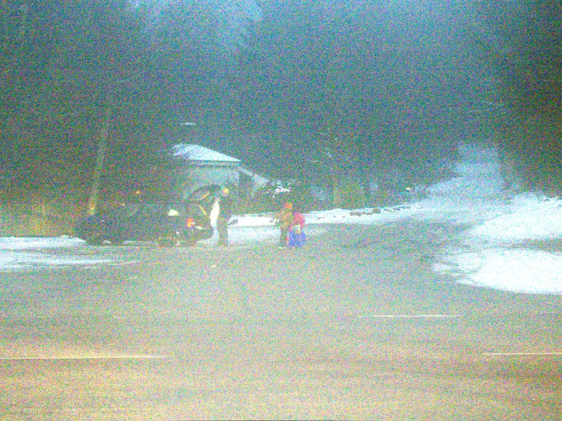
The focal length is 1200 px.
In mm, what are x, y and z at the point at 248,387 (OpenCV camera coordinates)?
(-257, 1391, 9520)

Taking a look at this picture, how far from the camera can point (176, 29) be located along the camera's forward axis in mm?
42110

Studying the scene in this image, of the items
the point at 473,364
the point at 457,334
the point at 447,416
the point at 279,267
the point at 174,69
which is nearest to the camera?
the point at 447,416

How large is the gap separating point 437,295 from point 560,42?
19792 millimetres

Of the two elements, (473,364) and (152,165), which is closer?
(473,364)

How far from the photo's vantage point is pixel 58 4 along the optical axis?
34843 mm

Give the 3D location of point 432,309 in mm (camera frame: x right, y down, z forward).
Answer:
(2028, 1327, 16156)

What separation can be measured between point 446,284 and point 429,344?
11.0 meters

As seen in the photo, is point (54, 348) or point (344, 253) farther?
point (344, 253)

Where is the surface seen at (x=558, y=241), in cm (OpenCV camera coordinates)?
(912, 102, 3972)

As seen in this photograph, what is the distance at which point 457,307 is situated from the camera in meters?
17.0

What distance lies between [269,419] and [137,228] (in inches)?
1148

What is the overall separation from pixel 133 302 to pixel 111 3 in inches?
1002

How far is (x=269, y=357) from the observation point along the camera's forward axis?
11.1 metres

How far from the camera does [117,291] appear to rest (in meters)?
18.9

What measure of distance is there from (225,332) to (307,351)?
6.28 feet

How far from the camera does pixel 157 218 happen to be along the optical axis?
120 ft

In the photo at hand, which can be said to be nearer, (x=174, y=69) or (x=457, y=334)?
(x=457, y=334)

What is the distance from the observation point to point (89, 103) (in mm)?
37023

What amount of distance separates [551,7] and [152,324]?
1057 inches

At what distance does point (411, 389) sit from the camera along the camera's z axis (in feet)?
30.8

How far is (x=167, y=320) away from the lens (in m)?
14.4

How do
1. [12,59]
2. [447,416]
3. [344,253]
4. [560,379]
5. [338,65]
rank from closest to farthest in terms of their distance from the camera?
[447,416], [560,379], [344,253], [12,59], [338,65]
